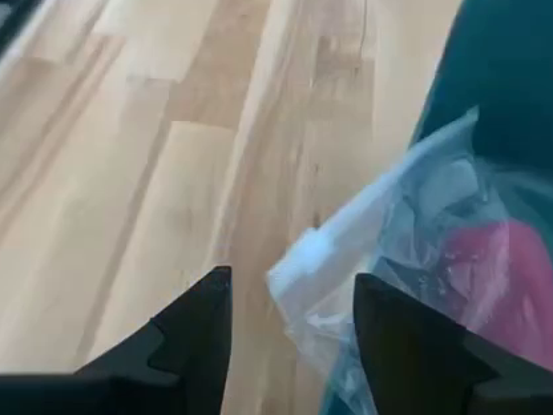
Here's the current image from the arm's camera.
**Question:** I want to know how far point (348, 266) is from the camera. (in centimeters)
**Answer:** Its depth is about 13.7 cm.

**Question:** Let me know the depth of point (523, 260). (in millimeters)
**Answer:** It's about 181 mm away.

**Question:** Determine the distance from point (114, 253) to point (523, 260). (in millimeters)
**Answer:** I get 197 mm.

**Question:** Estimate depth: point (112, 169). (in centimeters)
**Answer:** Point (112, 169) sits about 26.1 cm away.

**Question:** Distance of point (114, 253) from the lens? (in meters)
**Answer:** Maybe 0.232 m.

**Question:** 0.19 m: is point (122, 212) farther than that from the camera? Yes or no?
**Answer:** Yes.

